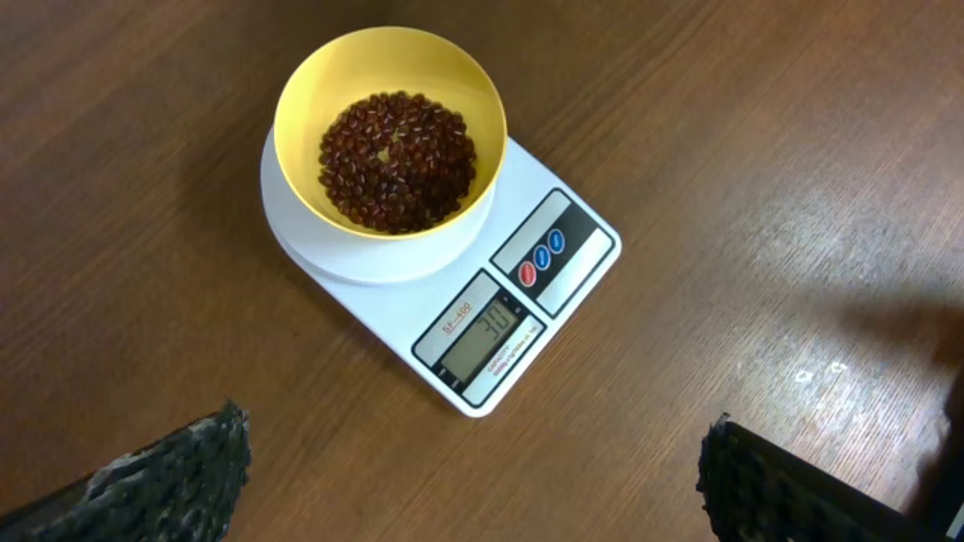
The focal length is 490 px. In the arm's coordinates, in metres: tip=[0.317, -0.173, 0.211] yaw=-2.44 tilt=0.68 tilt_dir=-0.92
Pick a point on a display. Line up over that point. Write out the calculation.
Display: pixel (497, 321)
Going straight down, the gripper lands at: (466, 403)
Error right in the picture ~ 0.019 m
Error up in the picture ~ 0.049 m
Picture right, in the arm's axes = (cos(yaw), sin(yaw)) = (cos(-2.44), sin(-2.44)) = (-0.764, -0.645)
Picture up, in the arm's axes = (-sin(yaw), cos(yaw)) = (0.645, -0.764)
Move = error right * picture right + error up * picture up = 0.019 * (-0.764, -0.645) + 0.049 * (0.645, -0.764) = (0.017, -0.050) m
Goal = tip + move = (0.317, -0.173) + (0.017, -0.050) = (0.334, -0.223) m
Distance to move = sqrt(0.017**2 + (-0.050)**2) = 0.053 m
Lined up to begin with (within 0.02 m)? 0.053 >= 0.02, so no
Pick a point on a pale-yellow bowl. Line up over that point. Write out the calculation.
Pale-yellow bowl: pixel (389, 59)
Going straight down, the gripper lands at: (466, 403)
Error right in the picture ~ -0.048 m
Error up in the picture ~ 0.194 m
Picture right, in the arm's axes = (cos(yaw), sin(yaw)) = (cos(-2.44), sin(-2.44)) = (-0.764, -0.645)
Picture up, in the arm's axes = (-sin(yaw), cos(yaw)) = (0.645, -0.764)
Move = error right * picture right + error up * picture up = -0.048 * (-0.764, -0.645) + 0.194 * (0.645, -0.764) = (0.162, -0.117) m
Goal = tip + move = (0.317, -0.173) + (0.162, -0.117) = (0.479, -0.290) m
Distance to move = sqrt(0.162**2 + (-0.117)**2) = 0.200 m
Lined up to begin with (within 0.02 m)? 0.200 >= 0.02, so no
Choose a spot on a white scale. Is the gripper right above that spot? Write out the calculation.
White scale: pixel (467, 294)
Going straight down, the gripper lands at: (466, 403)
Error right in the picture ~ 0.000 m
Error up in the picture ~ 0.065 m
Picture right, in the arm's axes = (cos(yaw), sin(yaw)) = (cos(-2.44), sin(-2.44)) = (-0.764, -0.645)
Picture up, in the arm's axes = (-sin(yaw), cos(yaw)) = (0.645, -0.764)
Move = error right * picture right + error up * picture up = 0.000 * (-0.764, -0.645) + 0.065 * (0.645, -0.764) = (0.042, -0.050) m
Goal = tip + move = (0.317, -0.173) + (0.042, -0.050) = (0.359, -0.223) m
Distance to move = sqrt(0.042**2 + (-0.050)**2) = 0.065 m
Lined up (within 0.02 m)? 0.065 >= 0.02, so no
